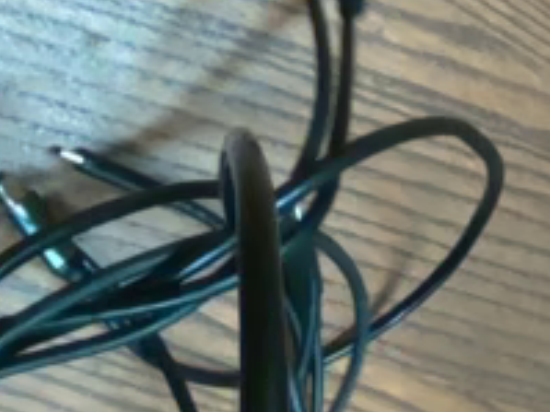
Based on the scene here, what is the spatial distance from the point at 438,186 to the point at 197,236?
0.09m

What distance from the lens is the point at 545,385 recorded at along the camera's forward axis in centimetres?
34.7

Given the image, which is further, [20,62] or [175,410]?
[175,410]

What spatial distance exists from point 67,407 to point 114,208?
0.06 m

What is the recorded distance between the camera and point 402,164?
306 mm

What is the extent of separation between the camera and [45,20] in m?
0.25

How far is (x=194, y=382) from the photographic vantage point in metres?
0.28

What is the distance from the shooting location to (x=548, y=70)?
1.081 feet

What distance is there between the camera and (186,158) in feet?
0.89

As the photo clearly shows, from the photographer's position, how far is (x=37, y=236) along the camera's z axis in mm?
249

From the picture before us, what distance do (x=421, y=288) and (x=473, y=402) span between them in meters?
0.05

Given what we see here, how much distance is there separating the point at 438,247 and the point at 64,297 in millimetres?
135

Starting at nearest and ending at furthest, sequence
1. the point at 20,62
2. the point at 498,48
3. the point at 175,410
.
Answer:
the point at 20,62 → the point at 175,410 → the point at 498,48

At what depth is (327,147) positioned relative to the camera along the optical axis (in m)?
0.29

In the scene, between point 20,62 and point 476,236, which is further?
point 476,236

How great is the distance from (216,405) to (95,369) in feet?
0.14

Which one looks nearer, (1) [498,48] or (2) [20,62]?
(2) [20,62]

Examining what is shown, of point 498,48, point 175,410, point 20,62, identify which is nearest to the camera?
point 20,62

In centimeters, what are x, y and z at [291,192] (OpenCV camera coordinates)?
(0.5, -0.4, 27.6)

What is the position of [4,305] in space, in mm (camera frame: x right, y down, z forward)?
(-77, 28, 253)

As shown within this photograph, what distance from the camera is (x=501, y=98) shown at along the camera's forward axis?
0.32 m

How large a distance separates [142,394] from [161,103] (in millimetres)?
88

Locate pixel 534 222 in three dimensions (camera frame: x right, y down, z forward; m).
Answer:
(0.097, 0.006, 0.335)
